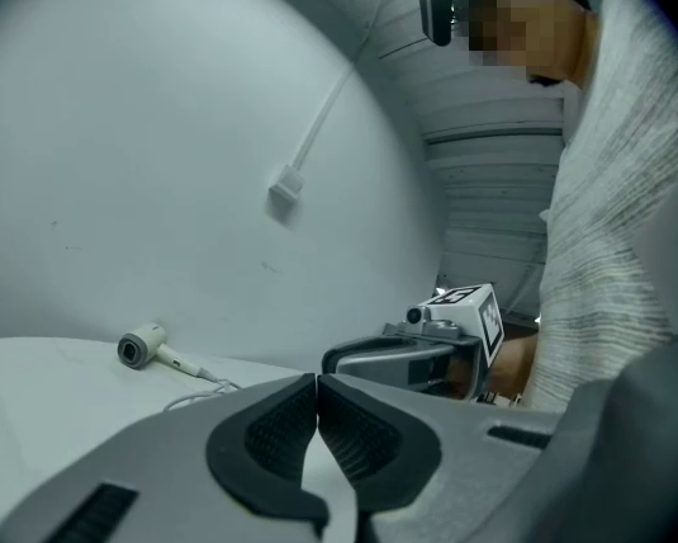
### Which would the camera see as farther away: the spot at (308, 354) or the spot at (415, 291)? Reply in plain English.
The spot at (415, 291) is further.

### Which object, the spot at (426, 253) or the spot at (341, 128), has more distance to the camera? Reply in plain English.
The spot at (426, 253), it's more distant.

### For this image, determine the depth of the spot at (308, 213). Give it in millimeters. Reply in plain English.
Roughly 674 mm from the viewpoint.

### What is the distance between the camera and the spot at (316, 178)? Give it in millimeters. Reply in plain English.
Looks like 676 mm.

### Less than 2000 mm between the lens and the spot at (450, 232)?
no

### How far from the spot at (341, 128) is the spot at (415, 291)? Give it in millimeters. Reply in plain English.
I'd say 1405 mm.

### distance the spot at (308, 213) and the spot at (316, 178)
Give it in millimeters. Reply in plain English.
My estimate is 141 mm.

